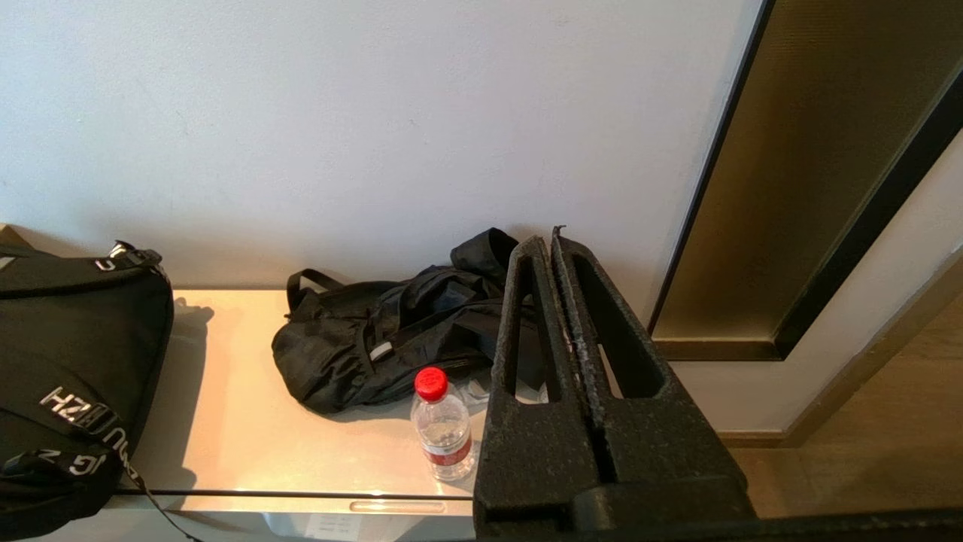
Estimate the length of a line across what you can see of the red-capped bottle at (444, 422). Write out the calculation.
True size ≈ 5.5 cm
Endpoints: (418, 432), (468, 414)
Size in the image = sqrt((468 - 418)^2 + (432 - 414)^2) = 53 px
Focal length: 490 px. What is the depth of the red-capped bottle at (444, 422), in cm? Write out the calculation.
Depth = focal length * true size / size in the image = 490 * 5.5 / 53 = 50.8 cm
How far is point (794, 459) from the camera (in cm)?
138.6
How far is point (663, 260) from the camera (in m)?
0.760
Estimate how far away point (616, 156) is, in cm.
61.8
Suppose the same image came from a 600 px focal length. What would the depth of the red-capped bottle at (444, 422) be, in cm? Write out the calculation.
Depth = focal length * true size / size in the image = 600 * 5.5 / 53 = 62.3 cm
